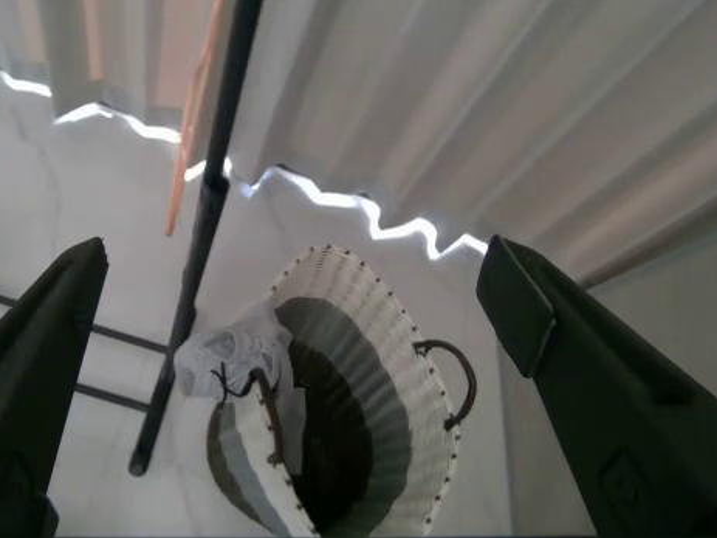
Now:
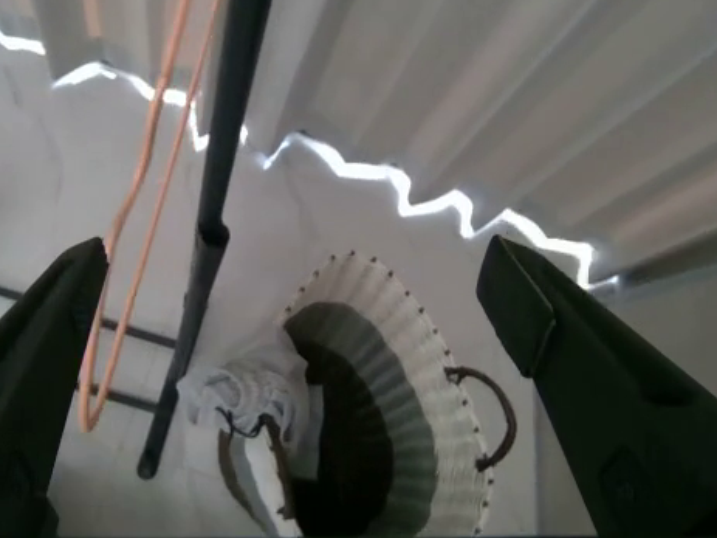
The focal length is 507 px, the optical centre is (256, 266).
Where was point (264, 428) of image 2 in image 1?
[254, 384]
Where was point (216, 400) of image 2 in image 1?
[211, 360]
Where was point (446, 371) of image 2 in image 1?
[414, 345]
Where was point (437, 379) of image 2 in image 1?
[407, 355]
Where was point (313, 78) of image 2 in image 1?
[291, 112]
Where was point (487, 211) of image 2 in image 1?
[449, 235]
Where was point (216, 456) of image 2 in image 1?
[205, 449]
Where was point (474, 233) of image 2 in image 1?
[439, 255]
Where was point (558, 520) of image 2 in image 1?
[530, 513]
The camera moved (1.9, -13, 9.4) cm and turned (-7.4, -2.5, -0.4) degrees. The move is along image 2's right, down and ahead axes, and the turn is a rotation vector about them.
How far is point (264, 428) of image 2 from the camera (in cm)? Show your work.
Same point in image 1: (254, 384)
Lens distortion: small
With the camera's turn undone = (254, 384) rotated by (7.4, 2.5, 0.4) degrees = (275, 317)
Parallax in y = 317 - 428 = -111 px
Pixels from centre = 317 - 266 = 51 px
Depth = (focal length * move down - pixels from centre * move ahead) / parallax = (507 * (-13) - 51 * 9.4) / (-111) = (-6591 - 479.4) / (-111) = -7070.4 / (-111) = 63.7 cm
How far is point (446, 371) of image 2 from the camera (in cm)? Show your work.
Same point in image 1: (414, 345)
Lens distortion: small
With the camera's turn undone = (414, 345) rotated by (7.4, 2.5, 0.4) degrees = (436, 281)
Parallax in y = 281 - 371 = -90 px
Pixels from centre = 281 - 266 = 15 px
Depth = (focal length * move down - pixels from centre * move ahead) / parallax = (507 * (-13) - 15 * 9.4) / (-90) = (-6591 - 141) / (-90) = -6732 / (-90) = 74.8 cm
